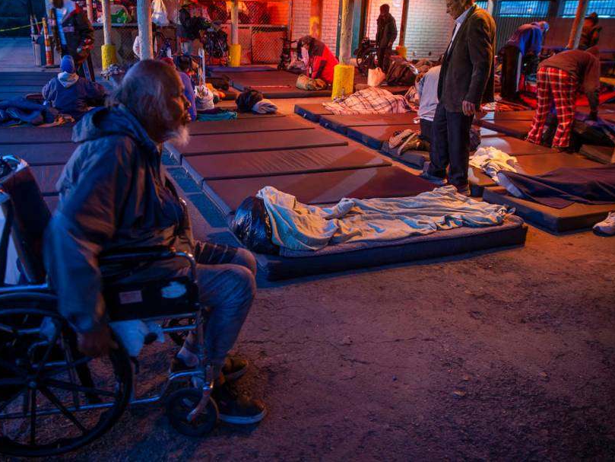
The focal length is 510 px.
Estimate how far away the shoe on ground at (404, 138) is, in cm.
607.0
